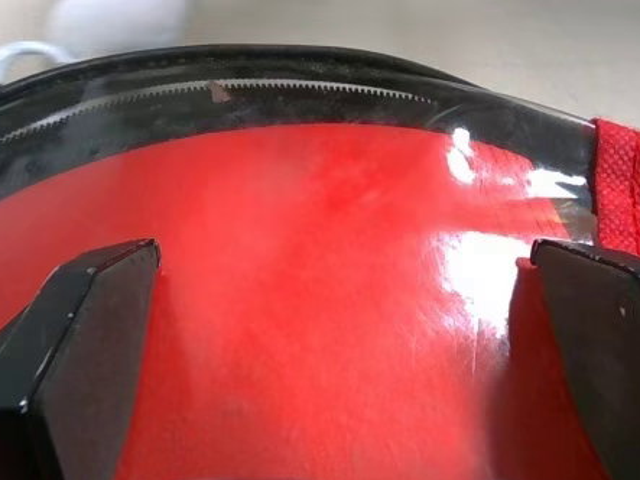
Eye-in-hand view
> Please report the distance between the lens and the spot at (33, 326). I need it in mm. No need to be exact.
Close to 65 mm.
> Need the farther of the spot at (217, 130) and the spot at (149, 321) from the camera.
The farther one is the spot at (217, 130).
> Need depth of the spot at (606, 148) from the camera. I need it in mm. No need to be exact.
About 124 mm.
